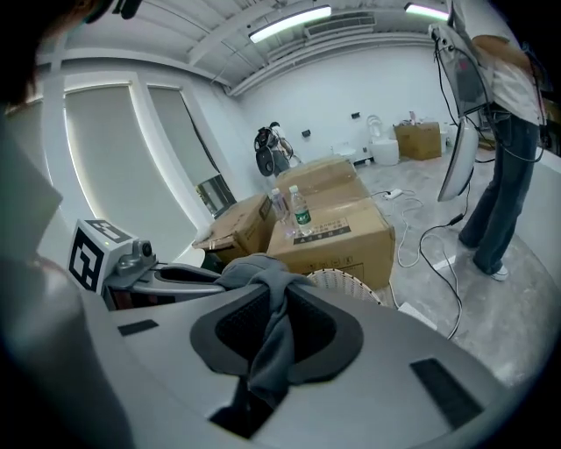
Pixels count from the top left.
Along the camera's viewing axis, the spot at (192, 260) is 2.3 ft out.
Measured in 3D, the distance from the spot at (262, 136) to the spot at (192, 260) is 6.6 ft.
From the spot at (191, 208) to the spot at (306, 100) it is 9.5 ft.
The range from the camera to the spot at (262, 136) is 6.2 ft.
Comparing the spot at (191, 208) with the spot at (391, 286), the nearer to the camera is the spot at (391, 286).
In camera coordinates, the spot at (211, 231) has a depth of 3.0 ft.
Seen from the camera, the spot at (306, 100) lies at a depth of 7.0 ft.
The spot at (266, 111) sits 7.9 ft from the camera.
